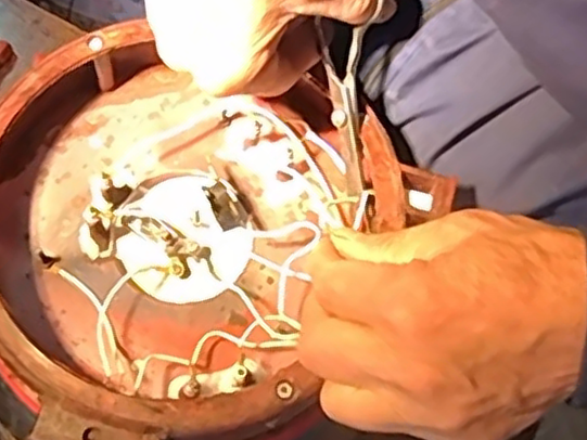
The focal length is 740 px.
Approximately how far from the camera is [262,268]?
38.7 centimetres

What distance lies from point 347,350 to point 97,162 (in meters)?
0.185

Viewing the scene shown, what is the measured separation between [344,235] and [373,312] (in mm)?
65

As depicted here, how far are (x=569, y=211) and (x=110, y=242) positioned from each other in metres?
0.234

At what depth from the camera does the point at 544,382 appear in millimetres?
283

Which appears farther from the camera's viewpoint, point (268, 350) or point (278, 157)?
point (278, 157)

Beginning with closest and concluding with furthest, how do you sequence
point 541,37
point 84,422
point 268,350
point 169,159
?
1. point 541,37
2. point 84,422
3. point 268,350
4. point 169,159

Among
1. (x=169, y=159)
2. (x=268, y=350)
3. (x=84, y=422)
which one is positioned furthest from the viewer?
(x=169, y=159)

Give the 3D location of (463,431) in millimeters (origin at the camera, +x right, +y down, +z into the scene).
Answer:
(64, 81, 287)

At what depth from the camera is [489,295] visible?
27.3cm

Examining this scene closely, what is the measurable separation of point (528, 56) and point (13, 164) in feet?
0.853

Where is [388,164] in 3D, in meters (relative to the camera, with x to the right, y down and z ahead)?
(0.045, -0.027, 0.366)

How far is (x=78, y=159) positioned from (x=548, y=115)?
9.37 inches

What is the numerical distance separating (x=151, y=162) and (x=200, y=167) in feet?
0.089

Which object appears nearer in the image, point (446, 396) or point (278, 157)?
point (446, 396)

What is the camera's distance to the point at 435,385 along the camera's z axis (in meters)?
0.277

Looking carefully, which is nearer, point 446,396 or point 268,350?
point 446,396

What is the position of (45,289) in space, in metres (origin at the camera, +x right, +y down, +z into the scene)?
(-0.127, 0.036, 0.367)

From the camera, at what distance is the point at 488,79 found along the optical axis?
0.362 m

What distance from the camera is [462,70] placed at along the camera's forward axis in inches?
14.46

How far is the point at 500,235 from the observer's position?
0.290 meters

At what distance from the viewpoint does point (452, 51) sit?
0.366 m

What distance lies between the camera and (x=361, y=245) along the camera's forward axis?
0.328m
